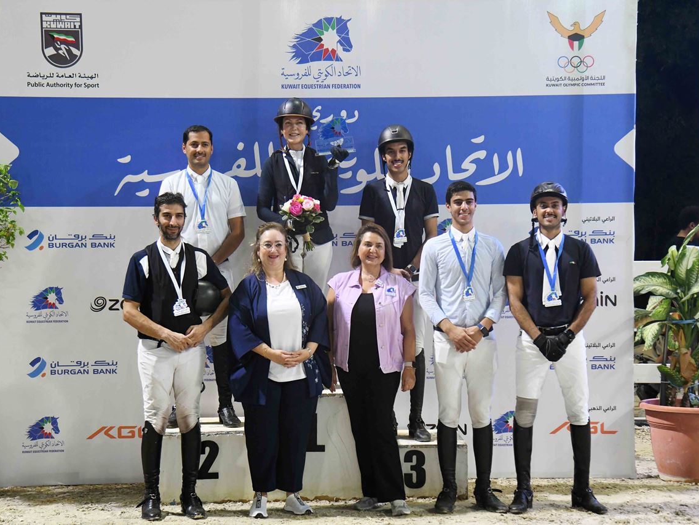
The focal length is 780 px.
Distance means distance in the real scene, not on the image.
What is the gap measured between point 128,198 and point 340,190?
1.48 meters

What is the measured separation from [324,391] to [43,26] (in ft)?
10.3

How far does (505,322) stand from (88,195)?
9.99 feet

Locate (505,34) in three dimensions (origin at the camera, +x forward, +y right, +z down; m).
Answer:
(5.50, 1.09, -1.60)

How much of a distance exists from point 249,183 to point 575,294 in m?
2.32

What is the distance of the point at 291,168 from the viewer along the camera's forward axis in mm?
4988

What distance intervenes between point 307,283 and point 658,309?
259 centimetres

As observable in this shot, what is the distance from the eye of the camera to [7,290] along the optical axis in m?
5.34

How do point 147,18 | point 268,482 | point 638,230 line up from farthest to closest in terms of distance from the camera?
point 638,230, point 147,18, point 268,482

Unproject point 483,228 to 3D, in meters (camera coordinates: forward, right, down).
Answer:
(5.52, 0.95, -0.24)

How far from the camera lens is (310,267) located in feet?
16.6

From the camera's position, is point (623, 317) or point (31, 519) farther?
point (623, 317)

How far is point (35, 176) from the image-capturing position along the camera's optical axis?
5340mm

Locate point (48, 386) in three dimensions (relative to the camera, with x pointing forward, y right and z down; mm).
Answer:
(5357, -2074, 852)

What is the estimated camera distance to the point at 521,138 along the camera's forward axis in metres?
5.55

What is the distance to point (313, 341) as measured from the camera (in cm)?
440

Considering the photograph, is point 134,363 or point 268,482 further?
point 134,363

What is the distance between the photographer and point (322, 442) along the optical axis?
4854mm

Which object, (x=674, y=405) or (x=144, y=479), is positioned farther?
(x=674, y=405)

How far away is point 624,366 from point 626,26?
7.86ft

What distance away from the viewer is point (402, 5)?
5465 millimetres

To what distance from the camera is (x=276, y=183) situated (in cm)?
498

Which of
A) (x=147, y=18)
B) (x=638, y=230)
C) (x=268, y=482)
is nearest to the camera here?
(x=268, y=482)
